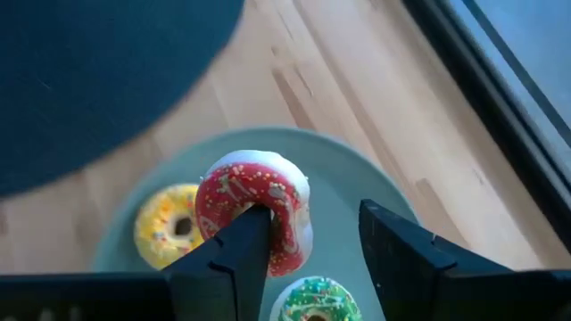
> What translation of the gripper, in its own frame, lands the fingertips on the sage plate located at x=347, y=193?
It's 2.7 cm right, 3.1 cm down and 7.7 cm forward.
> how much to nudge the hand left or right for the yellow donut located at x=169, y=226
My estimate is 7.7 cm left.
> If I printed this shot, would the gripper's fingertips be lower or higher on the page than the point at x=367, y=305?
In the shot, the gripper's fingertips appear higher than the point at x=367, y=305.
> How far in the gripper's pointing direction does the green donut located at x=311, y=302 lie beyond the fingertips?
Close to 2.5 cm.
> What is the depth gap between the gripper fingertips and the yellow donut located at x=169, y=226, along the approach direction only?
3.9 cm forward.
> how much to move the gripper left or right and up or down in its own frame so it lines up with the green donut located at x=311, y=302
Shift 0.1 cm right and 7.2 cm down.
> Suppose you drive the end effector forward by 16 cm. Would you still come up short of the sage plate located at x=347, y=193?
No.
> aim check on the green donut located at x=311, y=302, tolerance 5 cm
No.
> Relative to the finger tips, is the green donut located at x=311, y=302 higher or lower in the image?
The green donut located at x=311, y=302 is lower in the image.
